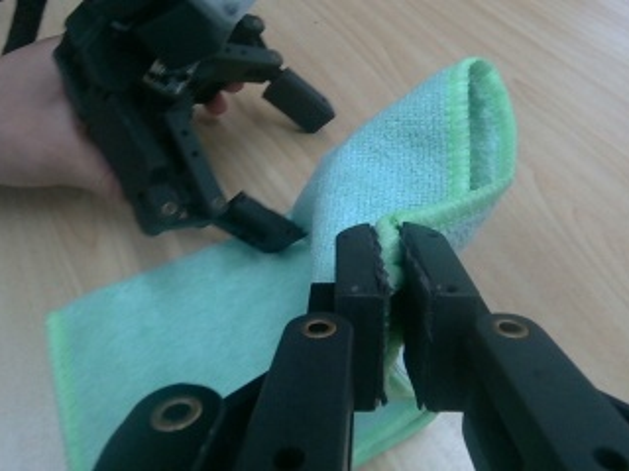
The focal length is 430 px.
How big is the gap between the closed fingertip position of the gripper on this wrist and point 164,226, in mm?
109

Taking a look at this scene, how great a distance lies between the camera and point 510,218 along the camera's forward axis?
227 mm

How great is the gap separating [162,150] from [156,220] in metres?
0.030

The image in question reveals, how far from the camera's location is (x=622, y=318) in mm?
191

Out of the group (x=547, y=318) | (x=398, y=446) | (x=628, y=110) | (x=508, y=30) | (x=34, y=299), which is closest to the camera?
(x=398, y=446)

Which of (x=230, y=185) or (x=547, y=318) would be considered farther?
(x=230, y=185)

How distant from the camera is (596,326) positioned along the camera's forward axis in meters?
0.190

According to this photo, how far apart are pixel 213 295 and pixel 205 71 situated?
0.110m

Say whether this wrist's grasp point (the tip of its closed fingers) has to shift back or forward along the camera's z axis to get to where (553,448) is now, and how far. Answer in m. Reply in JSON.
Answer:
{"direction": "back", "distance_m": 0.066}

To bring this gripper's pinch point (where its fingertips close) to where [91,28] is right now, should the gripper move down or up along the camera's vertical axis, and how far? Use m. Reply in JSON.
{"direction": "up", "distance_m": 0.087}

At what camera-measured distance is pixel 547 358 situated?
5.8 centimetres

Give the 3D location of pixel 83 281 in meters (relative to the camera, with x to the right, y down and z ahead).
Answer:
(-0.118, 0.024, 0.228)

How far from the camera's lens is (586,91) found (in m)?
0.280

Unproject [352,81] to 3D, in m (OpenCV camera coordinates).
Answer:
(0.028, -0.109, 0.301)

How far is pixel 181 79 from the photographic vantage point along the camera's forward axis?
0.630 ft

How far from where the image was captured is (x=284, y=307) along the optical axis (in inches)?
8.19

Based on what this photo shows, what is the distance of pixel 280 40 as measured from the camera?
33.6 cm

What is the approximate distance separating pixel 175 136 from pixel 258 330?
3.72 inches

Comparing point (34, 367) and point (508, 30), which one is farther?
point (508, 30)

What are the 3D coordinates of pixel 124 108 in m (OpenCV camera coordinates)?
(-0.076, -0.051, 0.179)

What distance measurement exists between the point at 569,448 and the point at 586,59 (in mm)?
345

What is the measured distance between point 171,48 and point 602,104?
0.884 feet

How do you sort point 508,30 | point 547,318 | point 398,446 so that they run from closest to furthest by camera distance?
point 398,446 < point 547,318 < point 508,30

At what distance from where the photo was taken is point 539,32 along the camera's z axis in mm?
321

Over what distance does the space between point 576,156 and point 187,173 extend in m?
0.224

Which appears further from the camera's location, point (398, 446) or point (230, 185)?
point (230, 185)

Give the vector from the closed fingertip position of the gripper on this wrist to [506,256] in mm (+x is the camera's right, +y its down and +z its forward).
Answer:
(82, 4, 103)
